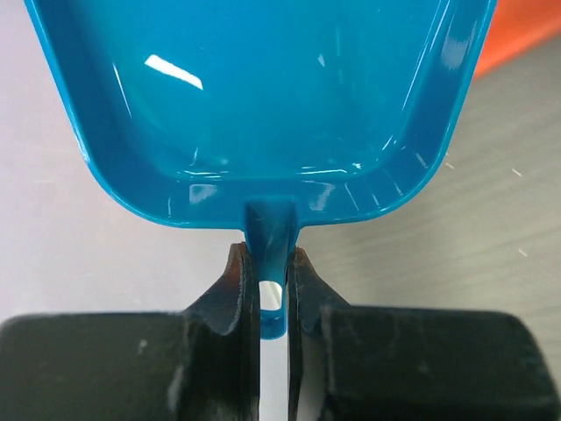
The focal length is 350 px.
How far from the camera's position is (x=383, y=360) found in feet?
0.101

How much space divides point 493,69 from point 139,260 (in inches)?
15.97

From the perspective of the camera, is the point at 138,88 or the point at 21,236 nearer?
the point at 138,88

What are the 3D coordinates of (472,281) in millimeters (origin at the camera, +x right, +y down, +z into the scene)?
(189, 69, 338)

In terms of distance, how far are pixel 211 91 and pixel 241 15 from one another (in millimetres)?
24

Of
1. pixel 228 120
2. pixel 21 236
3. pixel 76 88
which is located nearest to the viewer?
pixel 76 88

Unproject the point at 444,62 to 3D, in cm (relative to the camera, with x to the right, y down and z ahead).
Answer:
(5.0, -4.6, 10.4)

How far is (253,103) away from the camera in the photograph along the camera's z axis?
0.114 meters

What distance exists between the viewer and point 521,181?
30.5 centimetres

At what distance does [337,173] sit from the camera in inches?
5.12

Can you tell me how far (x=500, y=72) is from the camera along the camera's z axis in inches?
11.97

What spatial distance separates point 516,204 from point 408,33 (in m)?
0.273

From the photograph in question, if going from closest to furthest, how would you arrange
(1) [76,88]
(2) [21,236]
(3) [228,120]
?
(1) [76,88], (3) [228,120], (2) [21,236]

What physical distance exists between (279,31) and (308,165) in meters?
0.047

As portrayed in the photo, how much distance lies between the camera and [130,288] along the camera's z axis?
1.215ft

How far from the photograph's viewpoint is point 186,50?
103mm

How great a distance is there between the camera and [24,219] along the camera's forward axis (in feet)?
1.043

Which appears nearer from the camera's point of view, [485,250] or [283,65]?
[283,65]

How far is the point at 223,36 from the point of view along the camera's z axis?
10.1 centimetres

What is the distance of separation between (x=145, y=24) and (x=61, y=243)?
308mm

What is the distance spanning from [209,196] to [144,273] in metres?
0.305

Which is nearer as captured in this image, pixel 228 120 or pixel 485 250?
pixel 228 120

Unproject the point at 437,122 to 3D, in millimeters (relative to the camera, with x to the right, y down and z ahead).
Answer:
(50, -29, 108)
